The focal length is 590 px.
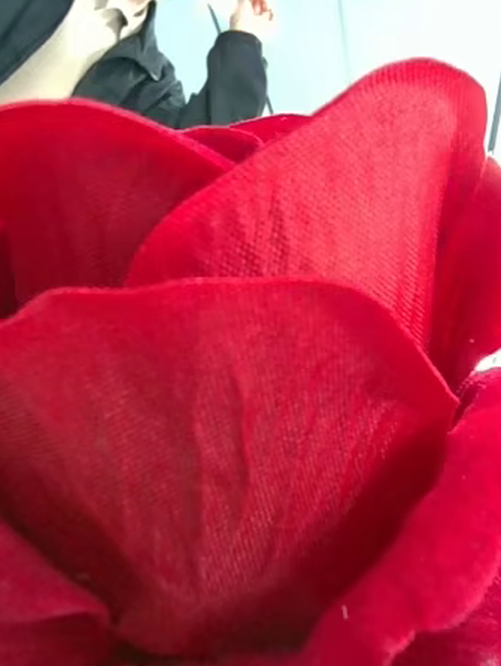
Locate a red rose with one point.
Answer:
(224, 438)

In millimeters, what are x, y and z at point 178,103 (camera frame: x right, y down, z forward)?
(-119, -379, 951)

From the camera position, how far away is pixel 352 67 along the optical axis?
2.627m

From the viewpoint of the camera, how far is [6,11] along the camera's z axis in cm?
67.0

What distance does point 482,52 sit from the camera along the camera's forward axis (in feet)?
6.661

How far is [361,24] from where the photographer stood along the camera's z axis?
2.340 m

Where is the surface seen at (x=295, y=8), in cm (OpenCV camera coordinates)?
(20.3, -145.0, 255.3)

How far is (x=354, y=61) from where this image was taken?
2.575 meters

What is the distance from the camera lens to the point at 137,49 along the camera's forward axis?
0.885 m

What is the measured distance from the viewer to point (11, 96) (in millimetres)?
728

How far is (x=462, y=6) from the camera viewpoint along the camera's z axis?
192.3cm
